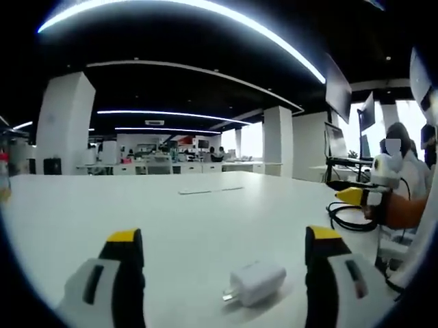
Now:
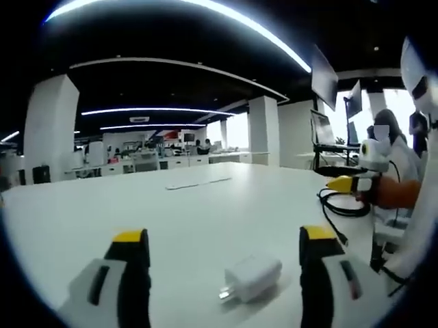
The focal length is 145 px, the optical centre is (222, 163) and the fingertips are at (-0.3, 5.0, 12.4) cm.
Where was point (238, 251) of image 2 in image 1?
[245, 257]
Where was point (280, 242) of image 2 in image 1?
[285, 250]
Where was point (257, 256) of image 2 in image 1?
[262, 262]
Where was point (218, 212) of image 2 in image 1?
[229, 220]
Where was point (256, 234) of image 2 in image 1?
[263, 243]
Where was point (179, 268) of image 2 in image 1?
[184, 271]
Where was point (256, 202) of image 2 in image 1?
[267, 213]
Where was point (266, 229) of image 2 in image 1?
[274, 238]
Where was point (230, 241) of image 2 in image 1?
[237, 248]
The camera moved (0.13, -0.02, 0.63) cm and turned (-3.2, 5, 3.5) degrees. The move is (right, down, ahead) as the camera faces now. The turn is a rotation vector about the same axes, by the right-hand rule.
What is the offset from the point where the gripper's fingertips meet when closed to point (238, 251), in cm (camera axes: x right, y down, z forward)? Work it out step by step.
Match in image 1: (245, 257)
Lens distortion: too large to triangulate
Depth by eye ≈ 17.7 cm
Right of the camera ≈ 2.3 cm
Down from the camera ≈ 12.5 cm
From the fingertips = (right, down, depth) - fingertips = (2.3, 12.5, 17.7) - (-0.3, 5.0, 12.4) = (2.6, 7.5, 5.3) cm
Between the fingers? no
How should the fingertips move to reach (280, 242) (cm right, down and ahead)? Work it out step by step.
Match in image 1: (285, 250)
Lens distortion: too large to triangulate
Depth by eye ≈ 18.2 cm
Right of the camera ≈ 8.8 cm
Down from the camera ≈ 12.1 cm
From the fingertips = (right, down, depth) - fingertips = (8.8, 12.1, 18.2) - (-0.3, 5.0, 12.4) = (9.1, 7.1, 5.8) cm
Between the fingers? no
